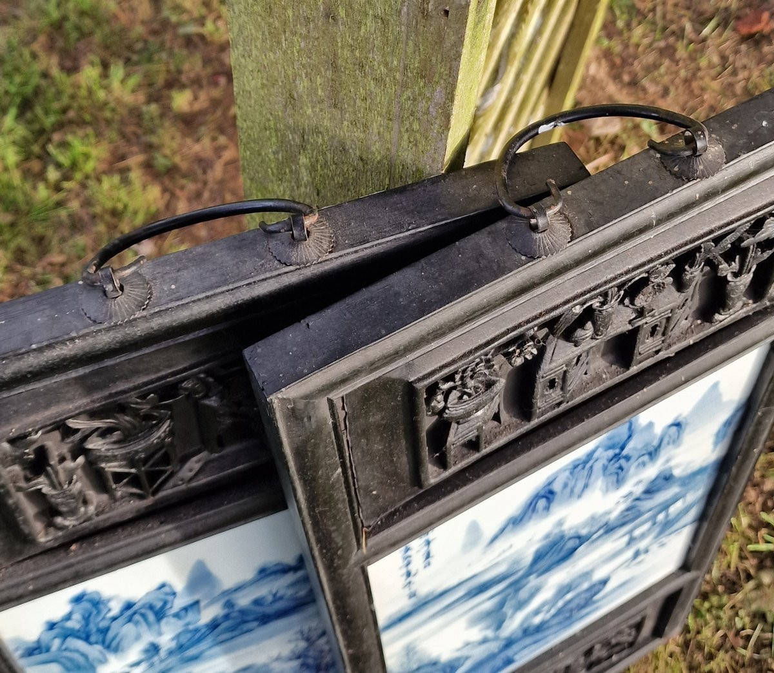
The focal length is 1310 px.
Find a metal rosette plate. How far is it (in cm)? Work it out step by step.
Location: (117, 304)
Edges: (81, 308), (151, 290)
Apparent span = √((151 - 81)² + (308 - 290)²) = 72 px
Real span ≈ 2.4 cm
Distance from the camera = focal length · real span / apparent span = 1310 · 2.4 / 72 = 43.7 cm
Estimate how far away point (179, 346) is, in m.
0.449
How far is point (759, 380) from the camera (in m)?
0.614
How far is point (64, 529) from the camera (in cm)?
48.7
